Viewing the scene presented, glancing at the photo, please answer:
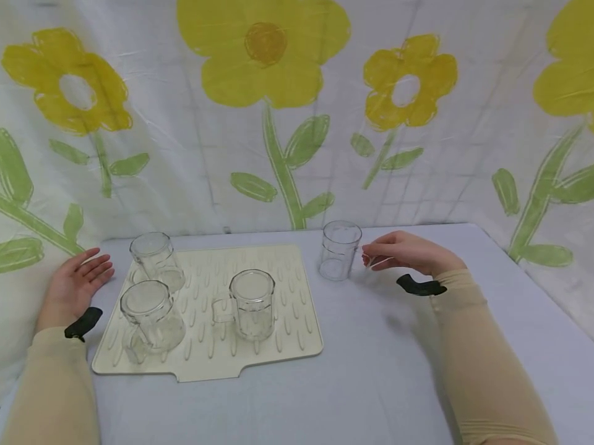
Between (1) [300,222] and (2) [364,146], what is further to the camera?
(1) [300,222]

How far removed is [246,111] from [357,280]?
44.5 centimetres

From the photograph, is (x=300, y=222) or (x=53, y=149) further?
(x=300, y=222)

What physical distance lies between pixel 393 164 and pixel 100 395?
0.733m

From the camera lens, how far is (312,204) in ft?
2.373

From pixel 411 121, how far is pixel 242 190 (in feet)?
1.268

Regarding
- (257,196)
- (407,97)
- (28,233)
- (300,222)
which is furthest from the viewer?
(300,222)

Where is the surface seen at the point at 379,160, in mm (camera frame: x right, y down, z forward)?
(181, -152, 668)

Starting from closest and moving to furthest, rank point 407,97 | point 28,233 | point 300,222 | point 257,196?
point 28,233 < point 407,97 < point 257,196 < point 300,222

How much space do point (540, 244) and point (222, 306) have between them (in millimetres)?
666

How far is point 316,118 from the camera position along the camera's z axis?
579 mm

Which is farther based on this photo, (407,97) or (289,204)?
(289,204)

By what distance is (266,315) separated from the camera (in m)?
0.519

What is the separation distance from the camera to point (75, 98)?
46.9cm

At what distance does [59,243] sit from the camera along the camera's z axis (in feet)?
1.811

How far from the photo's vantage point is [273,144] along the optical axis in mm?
607

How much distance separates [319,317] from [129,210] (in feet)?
1.646

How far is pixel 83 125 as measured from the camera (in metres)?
0.502

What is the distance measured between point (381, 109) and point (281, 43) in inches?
9.16

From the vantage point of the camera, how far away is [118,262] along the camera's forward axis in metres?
0.717

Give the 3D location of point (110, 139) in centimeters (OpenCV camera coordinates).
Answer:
(-35.9, -17.7, 53.5)

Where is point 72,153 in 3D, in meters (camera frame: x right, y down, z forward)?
(-0.428, -0.146, 0.525)

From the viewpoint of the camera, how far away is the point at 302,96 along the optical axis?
54.9cm
